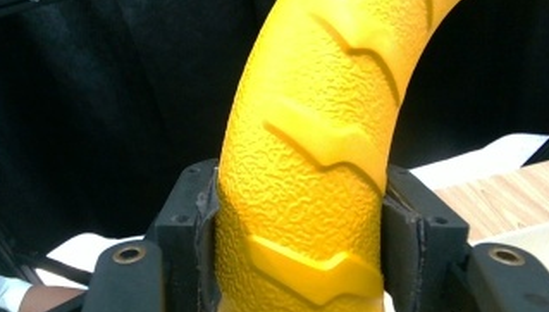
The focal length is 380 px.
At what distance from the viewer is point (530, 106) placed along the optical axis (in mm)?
1348

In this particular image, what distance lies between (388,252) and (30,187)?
4.829 feet

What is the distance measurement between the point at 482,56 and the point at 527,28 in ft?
0.464

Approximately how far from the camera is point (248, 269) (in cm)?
7.9

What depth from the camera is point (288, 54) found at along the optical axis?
0.264ft

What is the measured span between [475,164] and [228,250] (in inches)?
58.55

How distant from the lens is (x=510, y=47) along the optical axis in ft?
4.179

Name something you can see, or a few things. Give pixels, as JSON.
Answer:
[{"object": "ring", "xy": [312, 159]}]

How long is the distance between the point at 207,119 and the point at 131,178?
34.9 cm

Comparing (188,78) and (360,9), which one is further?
(188,78)

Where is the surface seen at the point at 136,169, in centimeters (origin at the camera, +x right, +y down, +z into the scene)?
(-47.6, 4.8, 127.5)

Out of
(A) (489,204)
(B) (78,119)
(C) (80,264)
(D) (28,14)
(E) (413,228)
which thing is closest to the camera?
(E) (413,228)

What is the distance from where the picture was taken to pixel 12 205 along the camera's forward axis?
1.282 m

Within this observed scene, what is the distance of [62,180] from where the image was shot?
127.0 centimetres

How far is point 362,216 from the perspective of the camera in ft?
0.263

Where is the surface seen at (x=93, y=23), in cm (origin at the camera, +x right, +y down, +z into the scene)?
(-50.5, -37.0, 103.6)

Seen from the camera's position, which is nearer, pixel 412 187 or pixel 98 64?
pixel 412 187

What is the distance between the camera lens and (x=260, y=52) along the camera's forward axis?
0.281 ft
